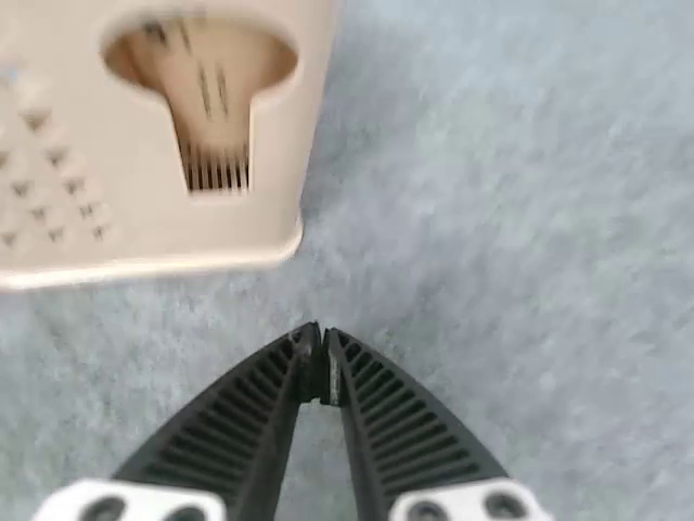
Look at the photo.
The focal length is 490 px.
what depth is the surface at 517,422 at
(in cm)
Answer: 21.5
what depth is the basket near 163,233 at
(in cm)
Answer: 20.1
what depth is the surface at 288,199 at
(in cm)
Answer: 20.0
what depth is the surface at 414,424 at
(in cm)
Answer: 9.4
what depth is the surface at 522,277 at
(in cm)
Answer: 24.9
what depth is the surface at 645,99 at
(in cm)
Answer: 32.7
